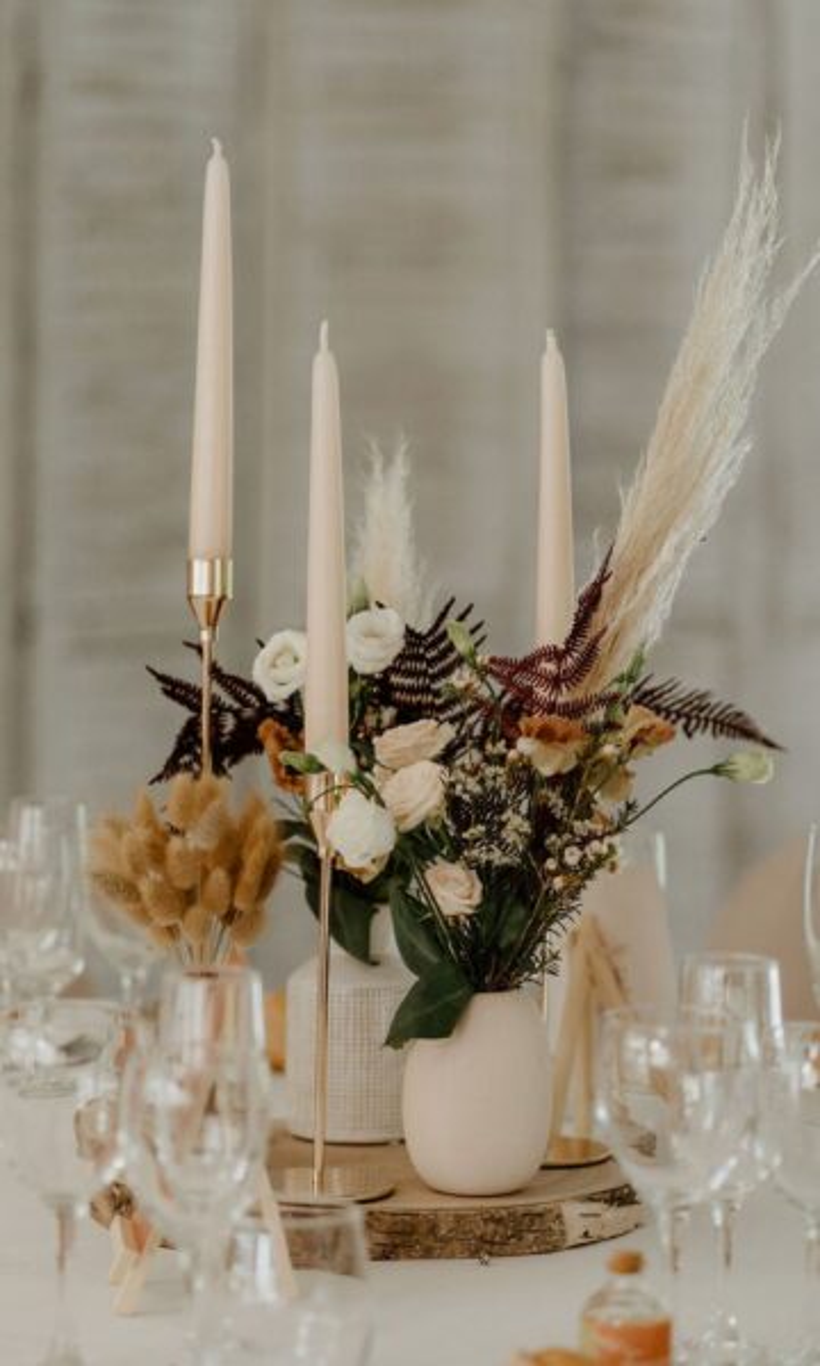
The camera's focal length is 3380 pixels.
Compute the depth of the brass candlestick holder at (x=320, y=1171) in camera coordinates.
1.96 metres
What's the end-to-end length of the wine glass at (x=755, y=1148)?
0.21 metres
open gripper how much for the cream taper candle at (x=324, y=565)?
0.02 metres
What's the minimum gripper opening that fits around the textured white vase at (x=349, y=1043)?
0.07 metres
How wide is the stemmed glass at (x=201, y=1128) from the gripper's point of view?
0.07 metres
Between the cream taper candle at (x=324, y=565) and the textured white vase at (x=349, y=1043), who has larger size in reality?
the cream taper candle
what length is the brass candlestick holder at (x=320, y=1171)
0.25 metres
length the stemmed glass at (x=201, y=1128) please
0.19 metres
